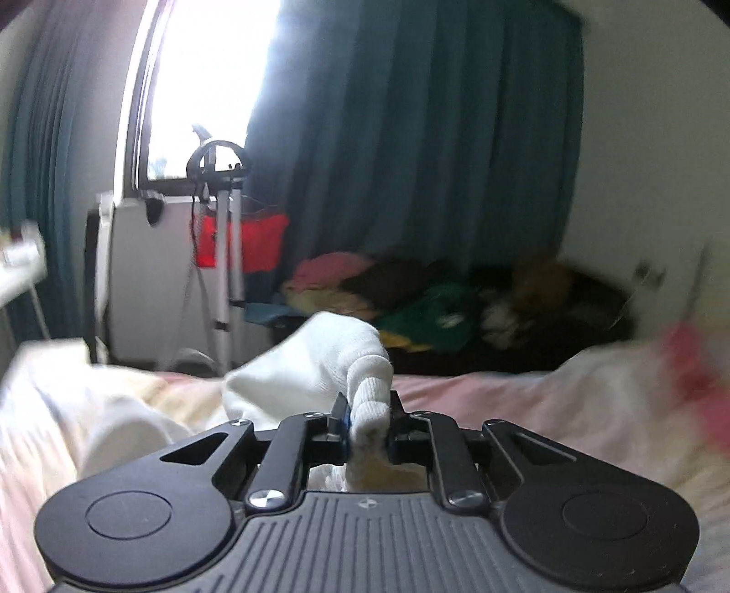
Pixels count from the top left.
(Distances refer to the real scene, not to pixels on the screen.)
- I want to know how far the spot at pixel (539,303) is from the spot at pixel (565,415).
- Approximately 1.01 m
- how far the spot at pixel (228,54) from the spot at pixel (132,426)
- Approximately 1.82 m
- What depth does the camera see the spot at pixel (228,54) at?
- Approximately 1.25 m
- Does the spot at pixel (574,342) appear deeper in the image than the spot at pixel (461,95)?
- No
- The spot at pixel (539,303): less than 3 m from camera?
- Yes
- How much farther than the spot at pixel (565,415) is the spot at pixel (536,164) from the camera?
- Approximately 1.09 m
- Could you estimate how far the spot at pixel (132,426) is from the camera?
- Approximately 0.26 m
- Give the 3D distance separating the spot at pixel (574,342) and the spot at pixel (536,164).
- Approximately 1.06 m
